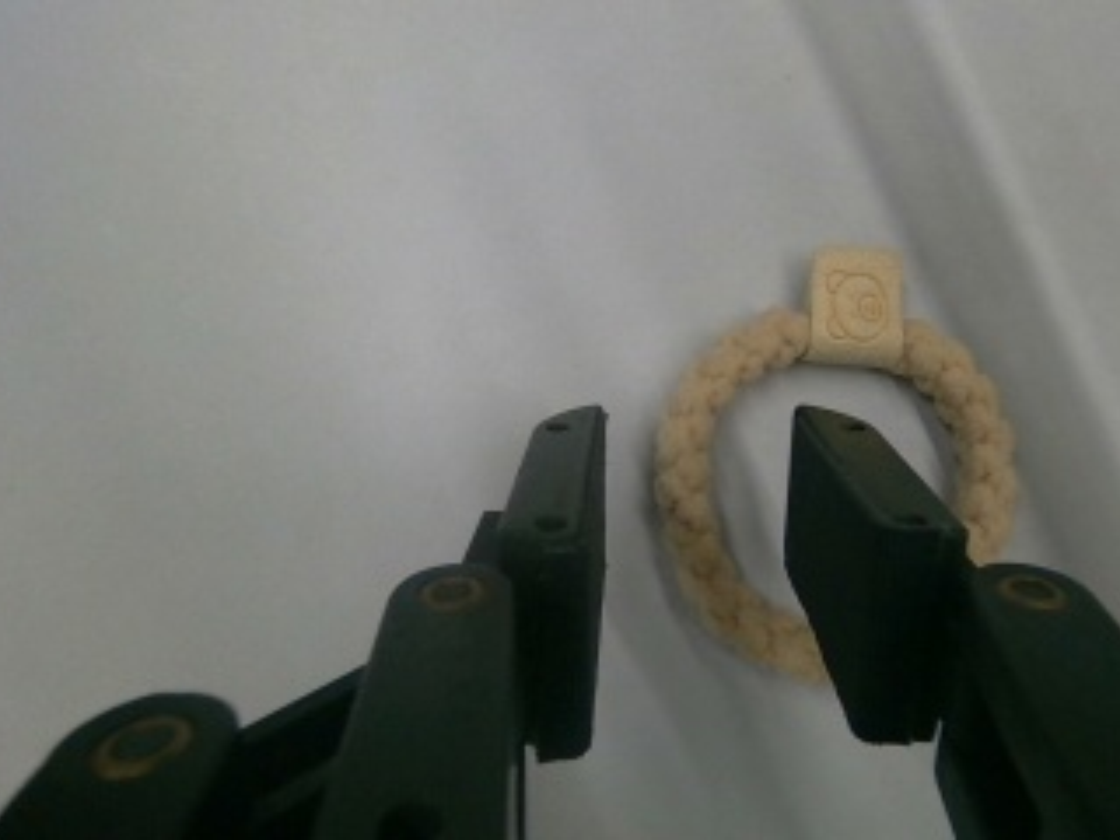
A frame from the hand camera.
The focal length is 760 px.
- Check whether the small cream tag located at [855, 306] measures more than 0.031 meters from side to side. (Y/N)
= N
